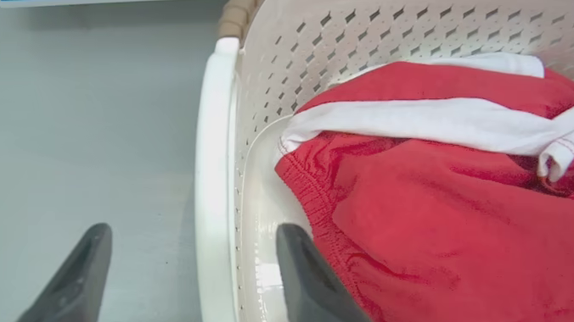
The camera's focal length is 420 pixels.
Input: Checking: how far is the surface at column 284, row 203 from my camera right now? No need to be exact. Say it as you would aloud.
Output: twenty-five centimetres
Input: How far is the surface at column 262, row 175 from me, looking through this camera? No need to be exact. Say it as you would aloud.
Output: twenty-six centimetres
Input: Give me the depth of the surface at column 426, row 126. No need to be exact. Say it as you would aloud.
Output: twenty-three centimetres
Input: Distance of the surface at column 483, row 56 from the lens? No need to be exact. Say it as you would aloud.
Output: twenty-six centimetres
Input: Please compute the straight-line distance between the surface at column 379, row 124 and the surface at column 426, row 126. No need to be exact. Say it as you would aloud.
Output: two centimetres
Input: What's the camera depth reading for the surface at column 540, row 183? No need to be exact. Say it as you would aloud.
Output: twenty-three centimetres
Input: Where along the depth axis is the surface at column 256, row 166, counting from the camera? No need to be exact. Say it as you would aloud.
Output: twenty-six centimetres
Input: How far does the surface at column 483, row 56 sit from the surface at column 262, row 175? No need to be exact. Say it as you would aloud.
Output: thirteen centimetres
